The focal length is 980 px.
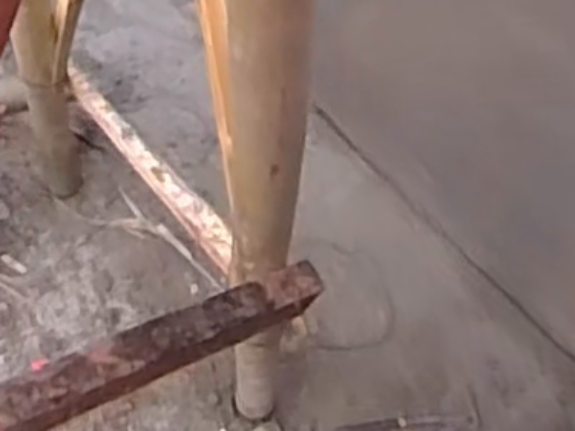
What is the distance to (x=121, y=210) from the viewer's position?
1.699m

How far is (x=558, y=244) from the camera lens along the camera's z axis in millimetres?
1579

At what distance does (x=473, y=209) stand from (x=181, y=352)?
0.870 meters

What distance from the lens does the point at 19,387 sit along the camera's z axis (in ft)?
2.426

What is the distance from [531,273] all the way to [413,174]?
236 millimetres

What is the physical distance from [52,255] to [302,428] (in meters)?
0.507

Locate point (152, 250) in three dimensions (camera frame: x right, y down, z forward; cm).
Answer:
(-23.3, 6.1, 167.5)

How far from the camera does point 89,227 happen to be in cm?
167.5

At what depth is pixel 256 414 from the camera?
1600mm

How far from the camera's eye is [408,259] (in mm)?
1679

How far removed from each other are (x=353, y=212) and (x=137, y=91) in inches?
17.70

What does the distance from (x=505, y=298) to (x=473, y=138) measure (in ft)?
0.930

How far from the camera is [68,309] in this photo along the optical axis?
1.656 m

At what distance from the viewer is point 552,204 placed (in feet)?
5.102

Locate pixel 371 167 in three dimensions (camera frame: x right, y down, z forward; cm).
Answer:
(13.3, -8.0, 165.1)

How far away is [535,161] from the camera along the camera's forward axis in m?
1.529

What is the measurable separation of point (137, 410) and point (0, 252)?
0.362m

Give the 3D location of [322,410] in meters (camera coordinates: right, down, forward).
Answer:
(0.050, 0.310, 1.630)
